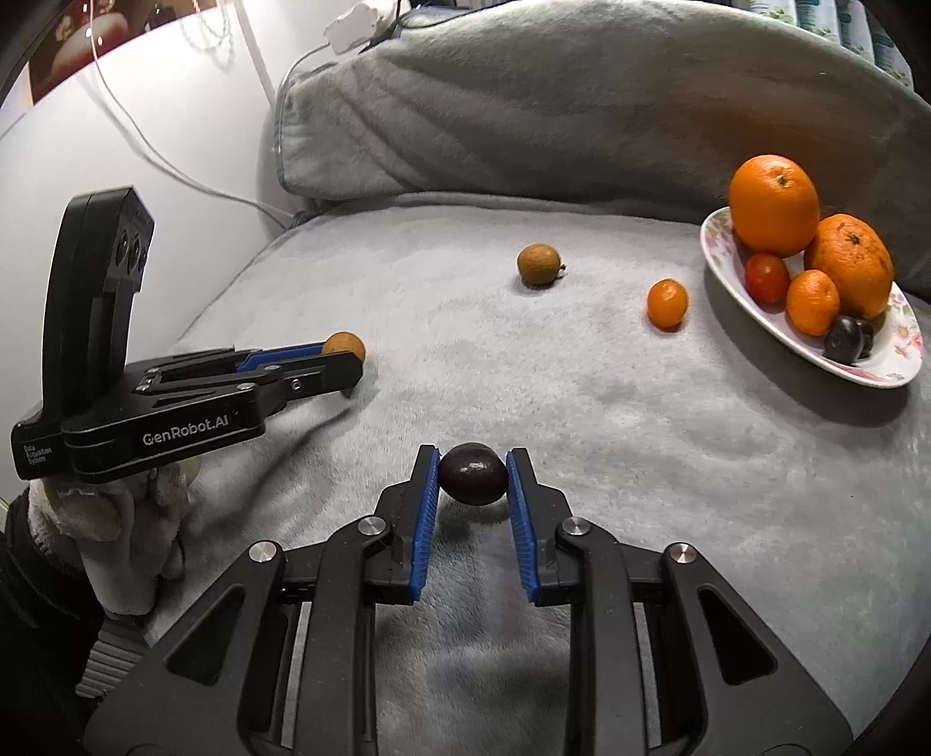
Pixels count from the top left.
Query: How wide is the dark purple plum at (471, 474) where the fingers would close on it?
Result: Roughly 2.3 cm.
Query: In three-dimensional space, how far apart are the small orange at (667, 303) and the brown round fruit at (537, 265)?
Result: The distance is about 8.0 cm.
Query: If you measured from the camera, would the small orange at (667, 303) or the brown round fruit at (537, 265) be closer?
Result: The small orange is the nearer one.
